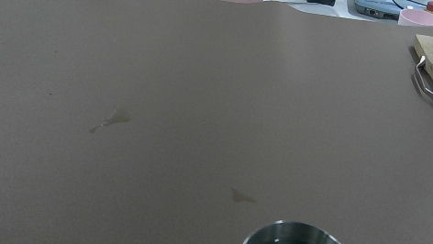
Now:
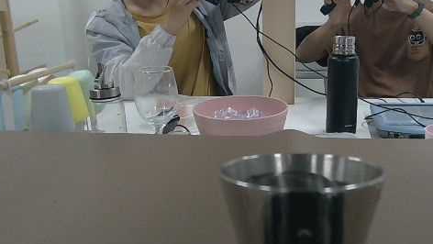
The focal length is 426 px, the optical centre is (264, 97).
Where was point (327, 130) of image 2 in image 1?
[308, 0]
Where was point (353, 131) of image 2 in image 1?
[332, 3]
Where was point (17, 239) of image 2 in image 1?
[28, 85]
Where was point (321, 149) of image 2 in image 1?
[303, 25]
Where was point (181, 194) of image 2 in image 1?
[173, 56]
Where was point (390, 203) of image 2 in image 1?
[358, 83]
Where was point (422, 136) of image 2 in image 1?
[395, 17]
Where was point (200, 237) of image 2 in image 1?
[193, 97]
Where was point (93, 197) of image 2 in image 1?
[91, 50]
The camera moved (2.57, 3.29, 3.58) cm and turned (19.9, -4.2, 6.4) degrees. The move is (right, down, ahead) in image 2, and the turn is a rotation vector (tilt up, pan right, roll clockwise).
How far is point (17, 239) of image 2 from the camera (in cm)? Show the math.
In image 1: (28, 85)
Lens distortion: small
Without the rotation = (28, 85) rotated by (-19.9, 4.2, -6.4) degrees = (63, 261)
Parallax in x = 63 - 17 = 46 px
Pixels from centre = 63 - 264 = -201 px
Depth = (focal length * move right - pixels from centre * move ahead) / parallax = (426 * 2.57 - (-201) * 3.58) / 46 = (1094.82 - (-719.58)) / 46 = 1814.4 / 46 = 39.4 cm
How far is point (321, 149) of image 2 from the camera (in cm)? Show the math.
In image 1: (303, 25)
Lens distortion: small
Without the rotation = (303, 25) rotated by (-19.9, 4.2, -6.4) degrees = (335, 168)
Parallax in y = 168 - 149 = 19 px
Pixels from centre = 168 - 97 = 71 px
Depth = (focal length * move down - pixels from centre * move ahead) / parallax = (426 * 3.29 - 71 * 3.58) / 19 = (1401.54 - 254.18) / 19 = 1147.36 / 19 = 60.4 cm
